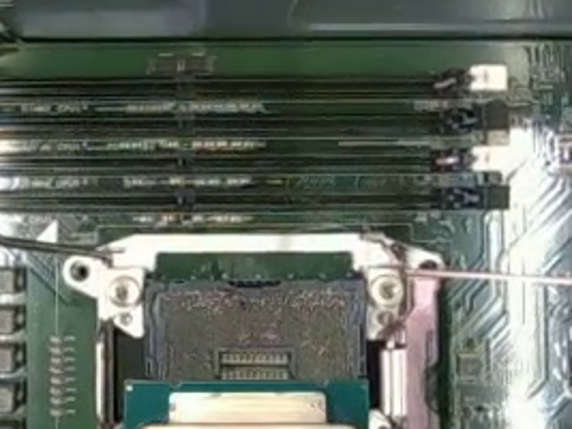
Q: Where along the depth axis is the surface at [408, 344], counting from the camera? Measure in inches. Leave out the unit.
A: 9.1
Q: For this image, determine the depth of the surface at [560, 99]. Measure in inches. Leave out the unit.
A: 9.5
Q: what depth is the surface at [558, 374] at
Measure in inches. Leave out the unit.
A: 9.5
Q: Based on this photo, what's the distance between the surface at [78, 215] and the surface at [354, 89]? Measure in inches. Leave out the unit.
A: 3.3
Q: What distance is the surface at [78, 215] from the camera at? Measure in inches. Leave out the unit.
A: 9.0
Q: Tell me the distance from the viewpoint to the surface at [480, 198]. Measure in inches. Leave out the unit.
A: 8.8
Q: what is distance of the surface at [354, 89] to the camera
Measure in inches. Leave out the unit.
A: 9.2
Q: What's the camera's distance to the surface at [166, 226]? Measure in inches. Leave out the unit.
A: 9.1
